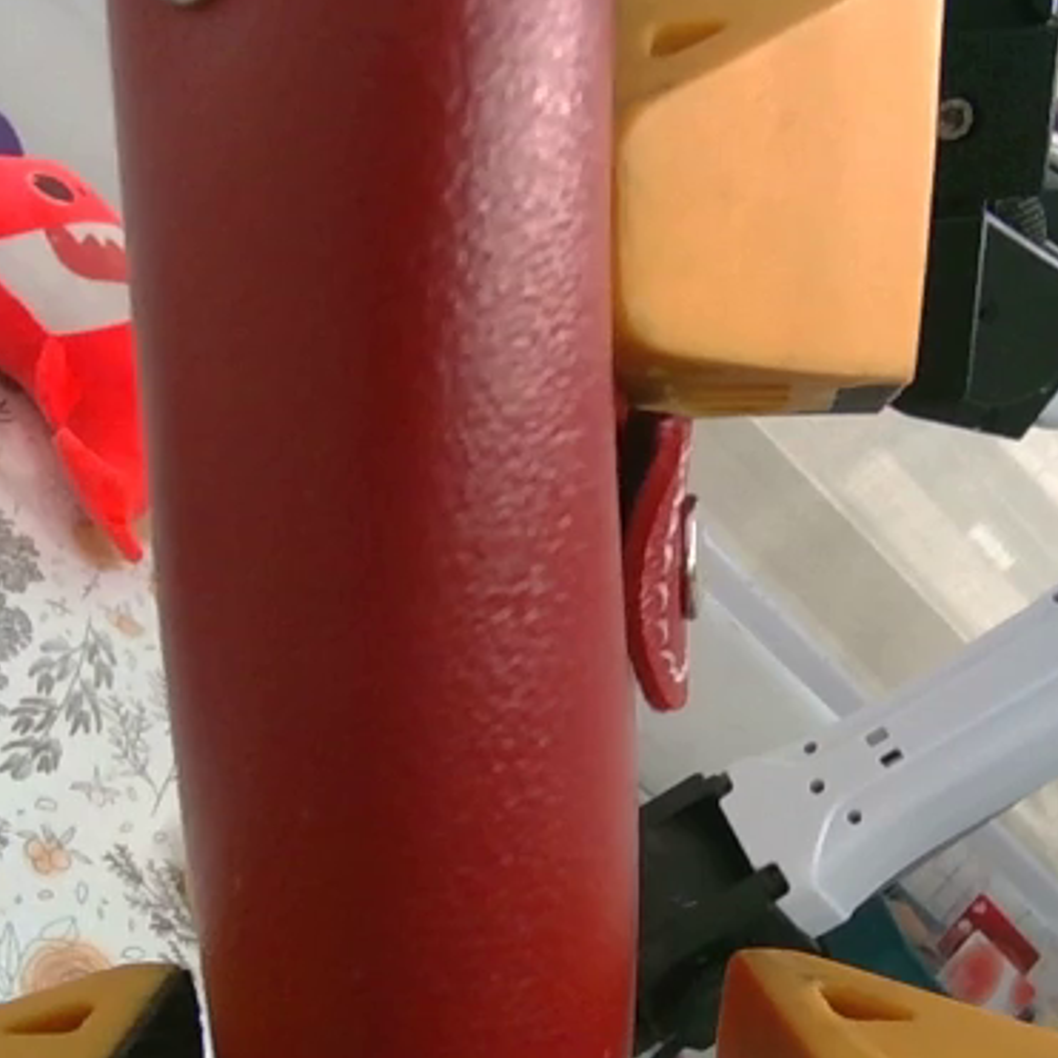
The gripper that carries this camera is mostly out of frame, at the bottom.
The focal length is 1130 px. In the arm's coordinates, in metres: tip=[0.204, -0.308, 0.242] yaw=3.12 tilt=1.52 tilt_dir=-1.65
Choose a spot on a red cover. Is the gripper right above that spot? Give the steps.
Red cover: at (366, 138)
Going straight down, the gripper lands: below the image
Gap right in the image: about -0.050 m
Gap up in the image: about -0.013 m, after correcting for the viewing angle (in raw pixels, the point is above the landing spot)
Image right, in the arm's axes = (cos(yaw), sin(yaw)) = (cos(3.12), sin(3.12)) = (-1.000, 0.022)
Image up, in the arm's axes = (-sin(yaw), cos(yaw)) = (-0.022, -1.000)
Move = gap right * image right + gap up * image up = -0.050 * (-1.000, 0.022) + (-0.013) * (-0.022, -1.000) = (0.050, 0.012) m
New position = tip + move = (0.204, -0.308) + (0.050, 0.012) = (0.254, -0.296) m
Length of the move = sqrt(0.050^2 + 0.012^2) = 0.051 m
Lined up (within 0.02 m)? 0.051 >= 0.02, so no
